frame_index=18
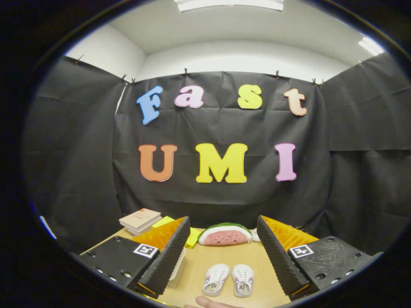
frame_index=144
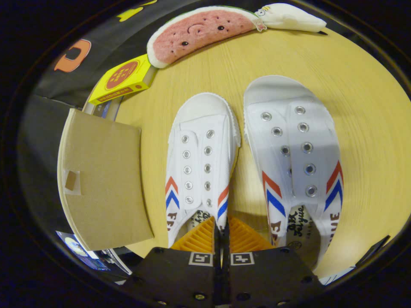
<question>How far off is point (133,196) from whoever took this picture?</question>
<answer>About 226 millimeters</answer>
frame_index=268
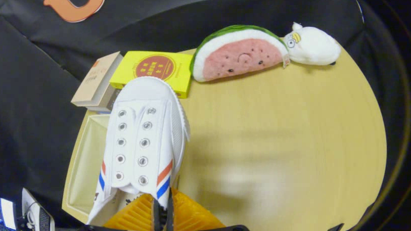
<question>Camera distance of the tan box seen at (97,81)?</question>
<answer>About 495 millimeters</answer>
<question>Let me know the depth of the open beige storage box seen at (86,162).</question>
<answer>About 306 millimeters</answer>
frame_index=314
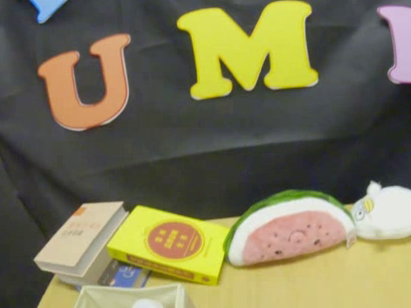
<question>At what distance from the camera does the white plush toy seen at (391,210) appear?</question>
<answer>About 498 millimeters</answer>
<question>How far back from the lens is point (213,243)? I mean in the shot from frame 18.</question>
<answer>About 575 millimeters</answer>
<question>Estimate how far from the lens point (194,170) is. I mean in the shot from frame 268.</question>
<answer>About 371 millimeters</answer>
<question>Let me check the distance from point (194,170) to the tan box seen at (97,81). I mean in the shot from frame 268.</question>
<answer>About 491 millimeters</answer>
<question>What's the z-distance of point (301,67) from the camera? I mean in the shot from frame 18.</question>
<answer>About 884 millimeters</answer>
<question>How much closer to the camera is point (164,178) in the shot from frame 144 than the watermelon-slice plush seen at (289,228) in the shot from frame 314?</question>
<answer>321 millimeters</answer>
